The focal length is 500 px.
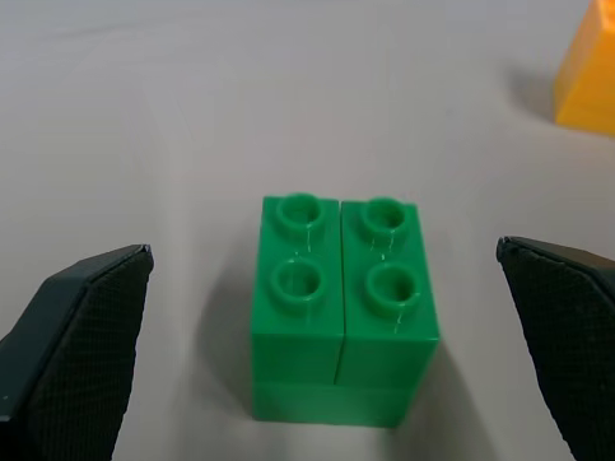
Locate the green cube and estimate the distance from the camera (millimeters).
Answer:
(336, 310), 90 millimeters

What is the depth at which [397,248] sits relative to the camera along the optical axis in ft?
0.328

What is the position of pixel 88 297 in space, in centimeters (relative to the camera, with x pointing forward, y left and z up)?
(6.9, 3.1, -0.9)

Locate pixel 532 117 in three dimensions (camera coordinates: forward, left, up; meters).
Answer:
(0.189, -0.083, 0.042)

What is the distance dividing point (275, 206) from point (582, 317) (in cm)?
5.8

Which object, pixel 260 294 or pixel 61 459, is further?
pixel 260 294

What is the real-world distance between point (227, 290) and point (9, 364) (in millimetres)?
74

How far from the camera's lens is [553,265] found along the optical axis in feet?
0.274

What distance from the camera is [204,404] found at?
0.110m

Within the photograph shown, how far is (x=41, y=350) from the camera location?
59 millimetres

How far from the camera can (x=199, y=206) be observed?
0.495 feet

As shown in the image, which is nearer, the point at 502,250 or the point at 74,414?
the point at 74,414

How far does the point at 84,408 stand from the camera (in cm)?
6.5

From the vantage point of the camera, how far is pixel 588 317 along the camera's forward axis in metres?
0.073

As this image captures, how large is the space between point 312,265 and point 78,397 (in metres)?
0.045

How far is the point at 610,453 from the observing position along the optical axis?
0.069 m

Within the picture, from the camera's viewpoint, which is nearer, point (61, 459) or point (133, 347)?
point (61, 459)

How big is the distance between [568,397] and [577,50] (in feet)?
0.463
